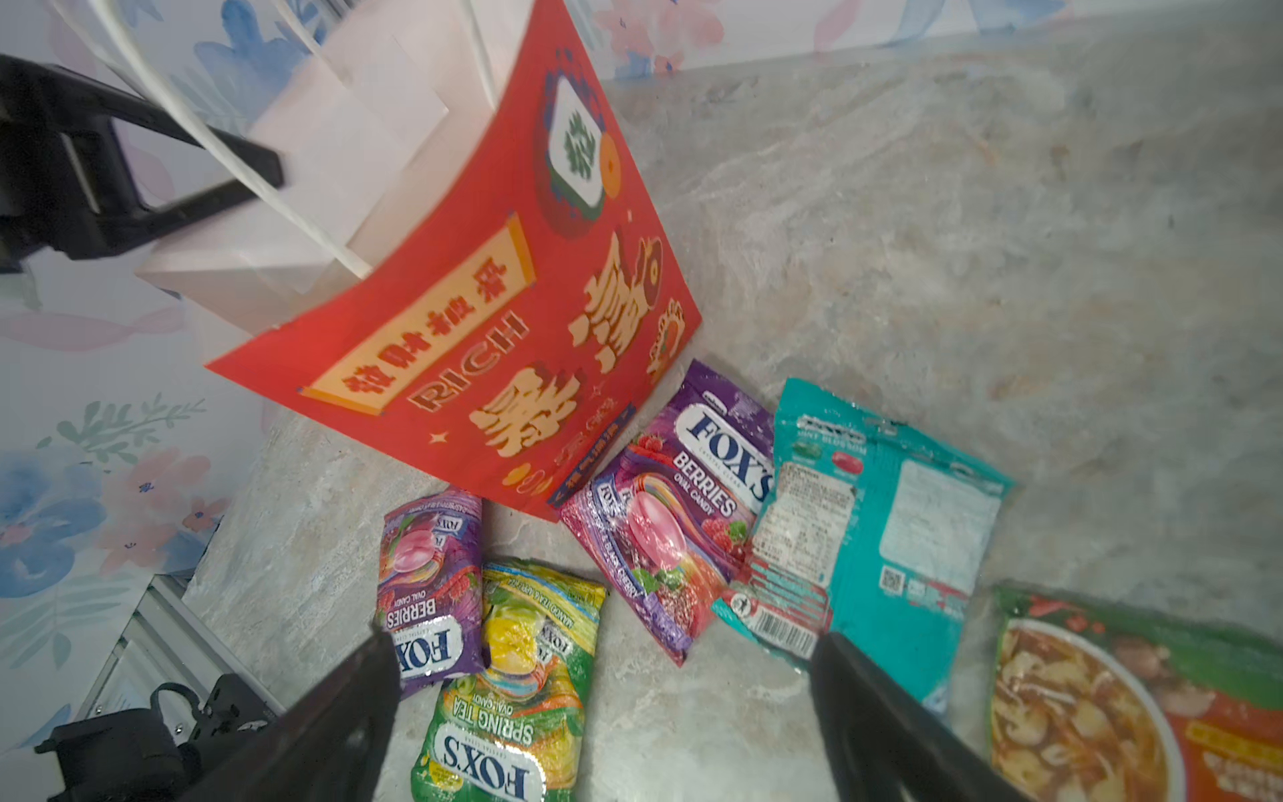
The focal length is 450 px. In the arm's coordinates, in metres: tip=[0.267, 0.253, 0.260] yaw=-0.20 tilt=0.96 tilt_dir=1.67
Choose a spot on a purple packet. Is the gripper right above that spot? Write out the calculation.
Purple packet: pixel (666, 512)
Spot straight below the gripper: (736, 634)
Gap right in the picture ≈ -0.040 m
Gap up in the picture ≈ 0.071 m
Picture right, in the arm's axes = (cos(yaw), sin(yaw)) = (cos(-0.20), sin(-0.20)) = (0.980, -0.199)
Picture up, in the arm's axes = (-sin(yaw), cos(yaw)) = (0.199, 0.980)
Move = gap right × picture right + gap up × picture up = -0.040 × (0.980, -0.199) + 0.071 × (0.199, 0.980) = (-0.025, 0.078) m
Target = tip + move = (0.267, 0.253) + (-0.025, 0.078) = (0.242, 0.331) m
Distance to move = √((-0.025)² + 0.078²) = 0.082 m
Lined up (within 0.02 m)? 0.082 ≥ 0.02, so no
